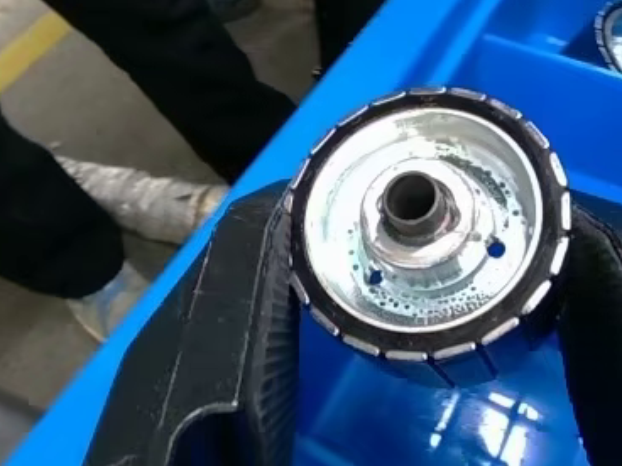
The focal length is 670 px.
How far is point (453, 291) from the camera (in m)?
0.081
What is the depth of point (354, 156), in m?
0.094
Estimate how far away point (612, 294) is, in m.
0.073
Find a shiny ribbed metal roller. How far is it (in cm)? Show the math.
Location: (430, 203)
Edge pixels: (291, 237), (568, 237)
Size in pixels = 568 - 291 = 277 px
Actual size ≈ 3.5 cm
Depth = focal length × actual size / size in pixels = 670 × 3.5 / 277 = 8.5 cm
